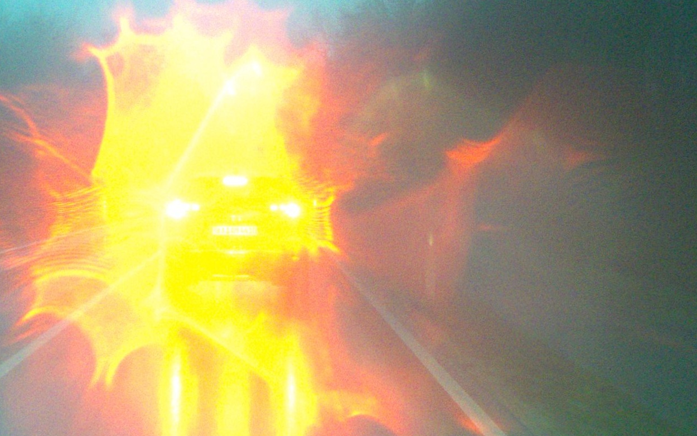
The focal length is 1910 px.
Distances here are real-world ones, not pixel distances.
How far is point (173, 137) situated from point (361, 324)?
2.94 meters

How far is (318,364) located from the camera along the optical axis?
21.2 meters

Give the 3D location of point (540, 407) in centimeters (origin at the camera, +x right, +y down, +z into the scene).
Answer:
(129, 127, 1296)

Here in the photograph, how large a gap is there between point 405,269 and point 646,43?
830 inches

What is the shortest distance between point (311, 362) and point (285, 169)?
7.06 feet

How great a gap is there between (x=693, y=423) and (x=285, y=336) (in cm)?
970

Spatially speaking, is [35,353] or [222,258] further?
[222,258]

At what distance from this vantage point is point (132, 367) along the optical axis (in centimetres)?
2110

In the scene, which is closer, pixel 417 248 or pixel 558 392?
pixel 558 392

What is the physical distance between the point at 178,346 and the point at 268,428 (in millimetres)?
1350

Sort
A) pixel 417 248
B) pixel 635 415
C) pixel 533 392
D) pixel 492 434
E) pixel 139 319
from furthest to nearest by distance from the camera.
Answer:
1. pixel 417 248
2. pixel 139 319
3. pixel 533 392
4. pixel 635 415
5. pixel 492 434

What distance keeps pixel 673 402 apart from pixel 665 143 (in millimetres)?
31140

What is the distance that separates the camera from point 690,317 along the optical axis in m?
23.3

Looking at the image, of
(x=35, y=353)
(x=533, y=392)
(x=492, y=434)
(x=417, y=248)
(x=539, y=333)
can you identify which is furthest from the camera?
(x=417, y=248)

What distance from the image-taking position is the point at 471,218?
79.2ft

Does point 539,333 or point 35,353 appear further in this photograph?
point 539,333

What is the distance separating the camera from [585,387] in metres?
14.6

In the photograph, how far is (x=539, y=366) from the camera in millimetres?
15505

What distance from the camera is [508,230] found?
2420 centimetres

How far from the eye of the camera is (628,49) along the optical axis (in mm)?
44019

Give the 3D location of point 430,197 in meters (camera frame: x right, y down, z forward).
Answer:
(1.04, -0.25, 24.24)

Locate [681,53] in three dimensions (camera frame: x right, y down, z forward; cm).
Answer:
(660, -323, 3812)

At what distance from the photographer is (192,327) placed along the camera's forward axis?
21247 millimetres
